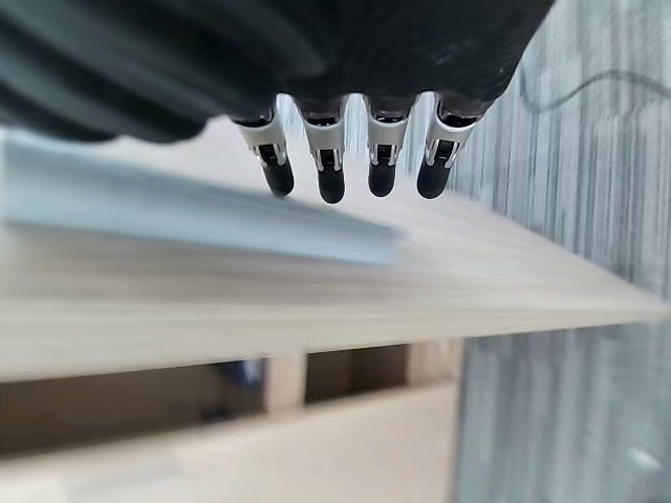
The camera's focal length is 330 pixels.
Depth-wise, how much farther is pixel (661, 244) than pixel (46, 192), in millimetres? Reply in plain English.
Depth difference is 418 mm.

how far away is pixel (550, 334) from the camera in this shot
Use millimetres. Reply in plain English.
About 641 mm from the camera.

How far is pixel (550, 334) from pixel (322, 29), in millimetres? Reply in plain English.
Looks like 761 mm.

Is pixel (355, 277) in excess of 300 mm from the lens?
No.

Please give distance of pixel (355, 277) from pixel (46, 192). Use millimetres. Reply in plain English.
About 123 mm, straight-line.

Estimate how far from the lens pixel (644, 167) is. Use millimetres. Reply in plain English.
Roughly 545 mm from the viewpoint.

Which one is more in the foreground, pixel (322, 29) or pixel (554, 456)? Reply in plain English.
Pixel (322, 29), I think.

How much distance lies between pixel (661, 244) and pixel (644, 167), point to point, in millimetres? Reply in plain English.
I get 132 mm.

